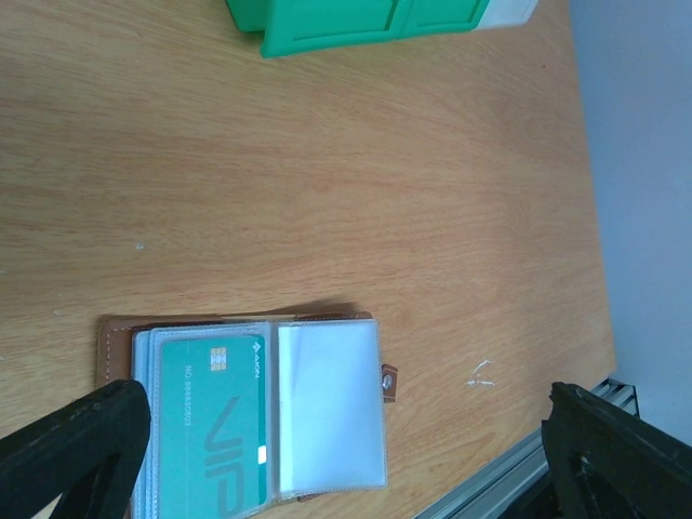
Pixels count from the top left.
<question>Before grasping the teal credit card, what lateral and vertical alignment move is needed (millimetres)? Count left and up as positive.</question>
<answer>[63, -97]</answer>
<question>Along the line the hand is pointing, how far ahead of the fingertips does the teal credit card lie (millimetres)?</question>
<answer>66</answer>
